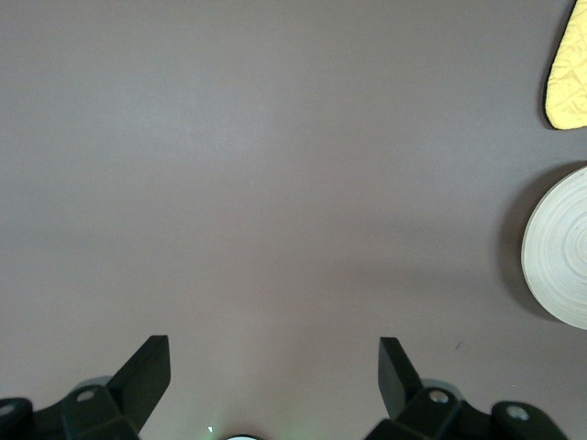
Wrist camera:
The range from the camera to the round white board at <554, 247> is 24 inches.
